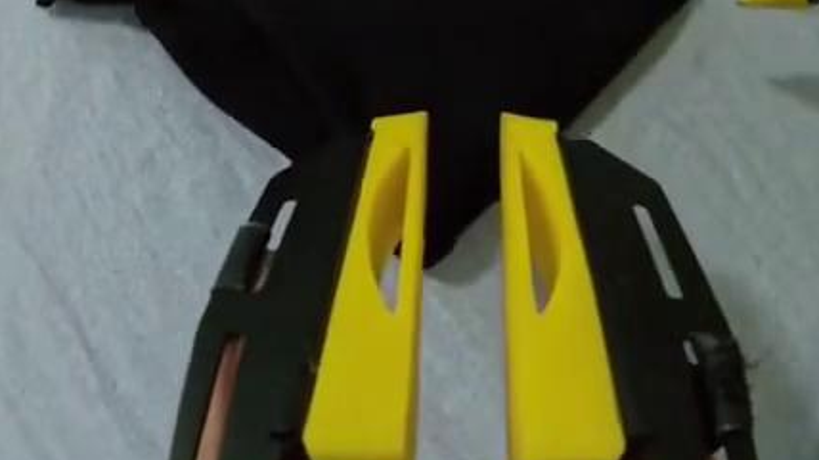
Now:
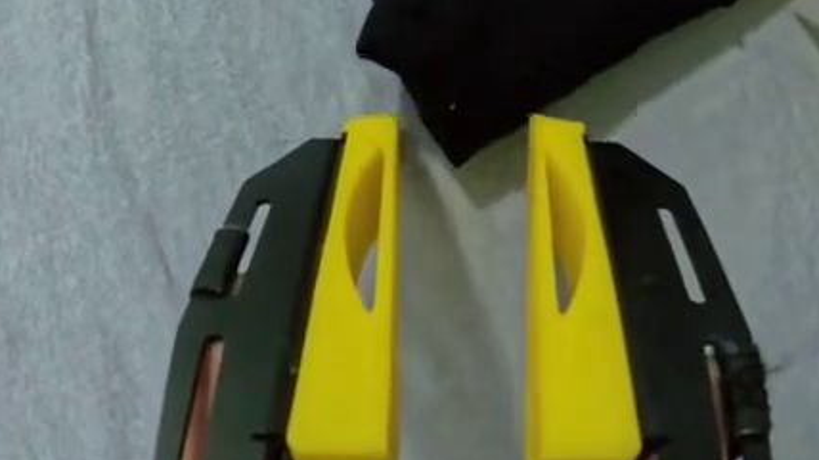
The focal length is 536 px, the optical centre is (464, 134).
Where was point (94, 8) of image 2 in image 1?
[81, 313]
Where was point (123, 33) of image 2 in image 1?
[108, 329]
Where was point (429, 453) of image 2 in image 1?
out of view
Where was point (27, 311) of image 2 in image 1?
out of view
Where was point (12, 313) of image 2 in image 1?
out of view
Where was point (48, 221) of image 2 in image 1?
out of view
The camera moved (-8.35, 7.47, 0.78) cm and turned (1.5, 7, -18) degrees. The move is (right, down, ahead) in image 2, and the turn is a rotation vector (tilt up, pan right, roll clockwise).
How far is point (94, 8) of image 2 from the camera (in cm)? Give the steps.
Same point in image 1: (81, 313)
Lens distortion: too large to triangulate
Depth by eye ≈ 17.7 cm
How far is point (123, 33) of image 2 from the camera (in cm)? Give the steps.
Same point in image 1: (108, 329)
Lens distortion: too large to triangulate
Depth by eye ≈ 17.8 cm
